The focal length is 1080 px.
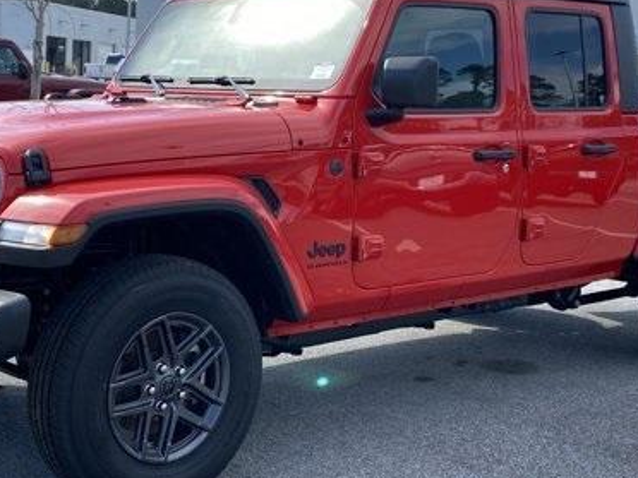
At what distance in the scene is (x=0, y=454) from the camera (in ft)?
14.2

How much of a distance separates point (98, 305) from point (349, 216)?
45.9 inches

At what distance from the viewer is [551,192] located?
5128mm

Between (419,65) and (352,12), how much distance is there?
0.56 m

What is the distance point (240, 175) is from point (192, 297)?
0.51 meters

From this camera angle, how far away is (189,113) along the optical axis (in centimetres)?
404

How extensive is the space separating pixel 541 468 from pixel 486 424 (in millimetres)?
603

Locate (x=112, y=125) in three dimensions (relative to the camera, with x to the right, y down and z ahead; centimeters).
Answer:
(-73, -40, 378)

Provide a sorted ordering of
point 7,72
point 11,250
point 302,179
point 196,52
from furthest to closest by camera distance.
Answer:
point 7,72 > point 196,52 > point 302,179 > point 11,250

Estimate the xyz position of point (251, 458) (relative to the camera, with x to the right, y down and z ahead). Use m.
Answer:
(-0.28, 0.89, 4.41)

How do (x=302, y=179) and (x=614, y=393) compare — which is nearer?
(x=302, y=179)

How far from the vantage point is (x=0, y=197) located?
3.56m

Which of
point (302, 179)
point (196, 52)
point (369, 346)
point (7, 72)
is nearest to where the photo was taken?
point (302, 179)

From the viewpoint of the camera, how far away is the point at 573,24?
544 centimetres

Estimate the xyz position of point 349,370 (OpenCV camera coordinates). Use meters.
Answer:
(0.16, 0.71, 5.85)

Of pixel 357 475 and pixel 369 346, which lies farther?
pixel 369 346

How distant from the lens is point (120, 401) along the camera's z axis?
3.80m

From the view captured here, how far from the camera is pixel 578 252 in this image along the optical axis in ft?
17.7

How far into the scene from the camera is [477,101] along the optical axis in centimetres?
487

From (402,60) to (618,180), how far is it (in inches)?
71.5

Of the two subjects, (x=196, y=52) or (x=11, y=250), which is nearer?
(x=11, y=250)

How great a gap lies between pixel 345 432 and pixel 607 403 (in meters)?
1.43

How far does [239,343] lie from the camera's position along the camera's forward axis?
3.96 m
